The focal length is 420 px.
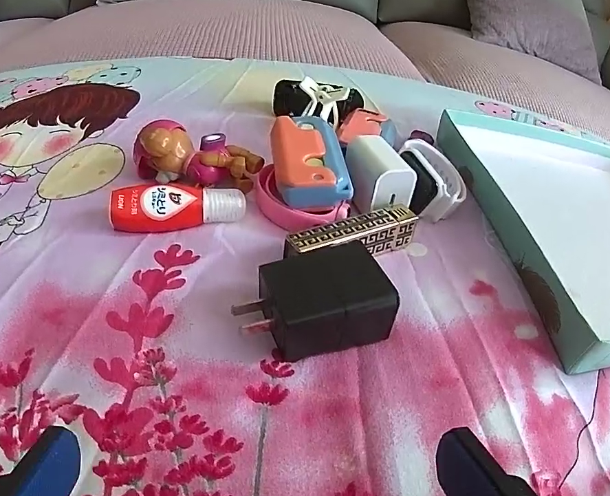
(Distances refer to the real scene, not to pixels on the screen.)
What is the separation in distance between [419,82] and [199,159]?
336mm

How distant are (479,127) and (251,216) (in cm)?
22.7

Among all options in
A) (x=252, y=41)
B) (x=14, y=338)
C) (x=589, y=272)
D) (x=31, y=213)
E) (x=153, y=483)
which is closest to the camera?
(x=153, y=483)

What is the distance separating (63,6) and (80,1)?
0.052 m

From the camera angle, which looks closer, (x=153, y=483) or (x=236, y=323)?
(x=153, y=483)

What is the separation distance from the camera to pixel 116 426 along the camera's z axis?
13.5 cm

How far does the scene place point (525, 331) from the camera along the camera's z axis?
0.662 ft

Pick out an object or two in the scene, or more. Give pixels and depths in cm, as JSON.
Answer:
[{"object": "orange-blue case", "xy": [309, 163], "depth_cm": 23.5}, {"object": "red bottle", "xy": [164, 203], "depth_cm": 21.7}, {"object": "black charger", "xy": [326, 305], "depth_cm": 16.8}, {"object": "doll", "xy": [188, 155], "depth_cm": 24.7}, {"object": "gold patterned box", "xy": [353, 230], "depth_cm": 21.7}, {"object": "white charger", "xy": [385, 176], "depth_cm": 23.2}]

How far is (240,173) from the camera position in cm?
24.3

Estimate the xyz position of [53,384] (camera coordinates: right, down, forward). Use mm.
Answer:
(-102, 53, 143)

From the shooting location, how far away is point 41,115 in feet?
1.014

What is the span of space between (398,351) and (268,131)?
0.670 feet

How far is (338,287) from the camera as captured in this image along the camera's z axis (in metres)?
0.175

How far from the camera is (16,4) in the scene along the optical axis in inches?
31.20

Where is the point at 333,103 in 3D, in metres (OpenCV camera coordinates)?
(0.023, -0.108, 0.302)

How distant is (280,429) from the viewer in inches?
5.83

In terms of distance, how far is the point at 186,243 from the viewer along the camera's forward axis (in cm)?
21.8

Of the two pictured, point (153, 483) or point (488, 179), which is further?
point (488, 179)
